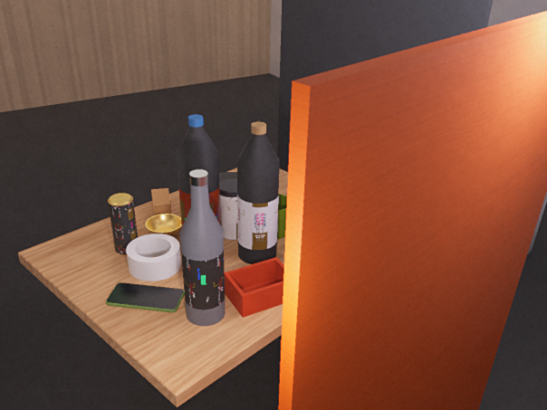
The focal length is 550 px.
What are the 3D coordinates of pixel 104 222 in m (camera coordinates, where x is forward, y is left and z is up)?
(1.355, 0.417, -0.043)

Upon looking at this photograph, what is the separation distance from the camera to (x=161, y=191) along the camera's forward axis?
4.666 ft

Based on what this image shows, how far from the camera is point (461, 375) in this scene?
116.0cm

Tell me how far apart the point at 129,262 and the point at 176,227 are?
0.653 feet

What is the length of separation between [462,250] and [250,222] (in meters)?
0.458

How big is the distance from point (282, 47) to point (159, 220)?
645mm

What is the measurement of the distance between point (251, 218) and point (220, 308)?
214mm

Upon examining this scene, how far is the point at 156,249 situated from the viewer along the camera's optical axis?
4.010ft

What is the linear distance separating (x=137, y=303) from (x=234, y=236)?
0.987 feet

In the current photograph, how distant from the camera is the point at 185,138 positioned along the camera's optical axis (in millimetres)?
1137

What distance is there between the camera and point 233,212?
1.254 meters

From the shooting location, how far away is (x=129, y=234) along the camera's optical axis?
120.7 centimetres

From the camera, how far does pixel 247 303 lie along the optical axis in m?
1.043

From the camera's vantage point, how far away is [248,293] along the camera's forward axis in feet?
3.401

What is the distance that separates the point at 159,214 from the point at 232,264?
277 millimetres

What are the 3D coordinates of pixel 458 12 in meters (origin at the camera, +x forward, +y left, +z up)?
(1.213, -0.408, 0.424)

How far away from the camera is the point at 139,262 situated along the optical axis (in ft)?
3.709

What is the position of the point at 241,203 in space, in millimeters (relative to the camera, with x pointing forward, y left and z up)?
(1153, 68, 3)
